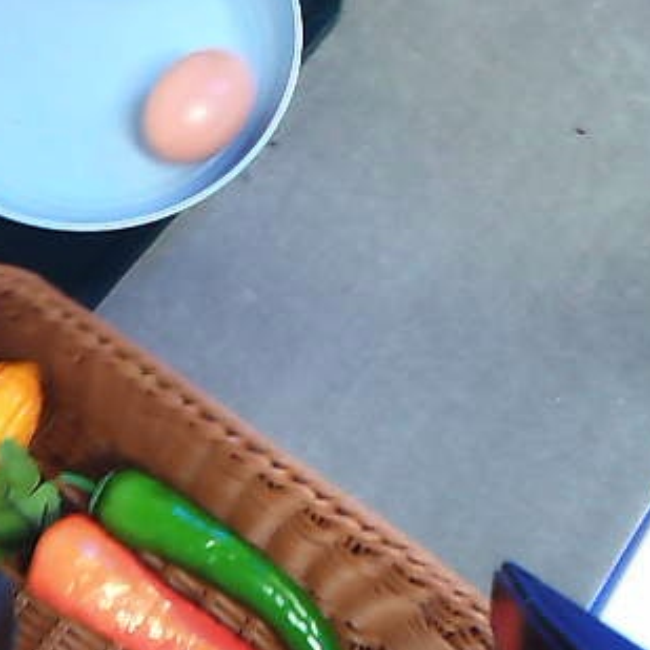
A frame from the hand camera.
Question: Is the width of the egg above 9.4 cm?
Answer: no

